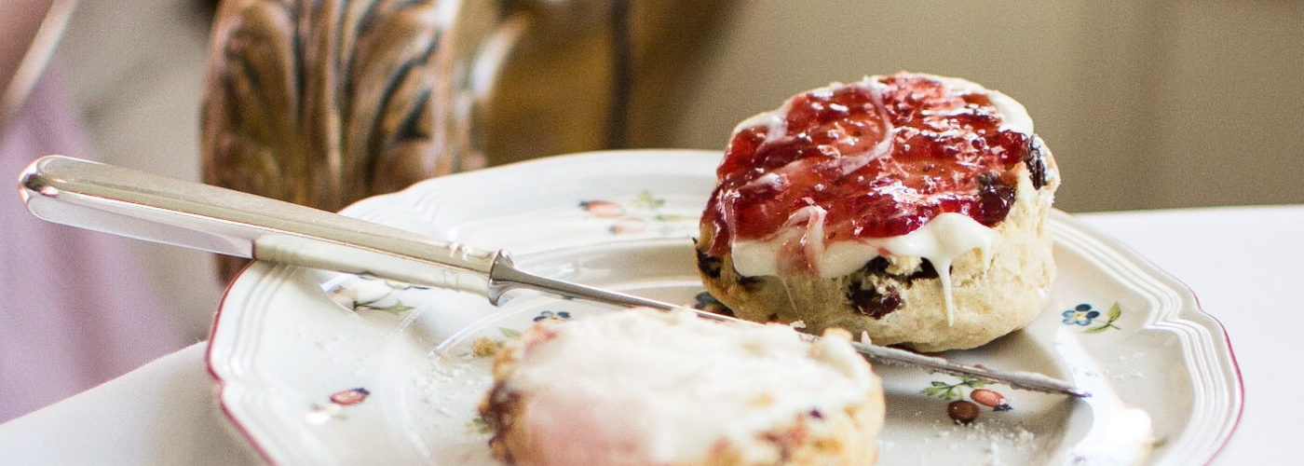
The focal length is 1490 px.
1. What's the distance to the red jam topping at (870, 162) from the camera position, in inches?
10.8
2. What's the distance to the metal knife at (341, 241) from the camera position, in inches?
10.6
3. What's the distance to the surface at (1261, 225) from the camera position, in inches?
13.6
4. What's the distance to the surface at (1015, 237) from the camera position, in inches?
10.7
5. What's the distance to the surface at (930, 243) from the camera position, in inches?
10.2
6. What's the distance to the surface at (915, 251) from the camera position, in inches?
10.1
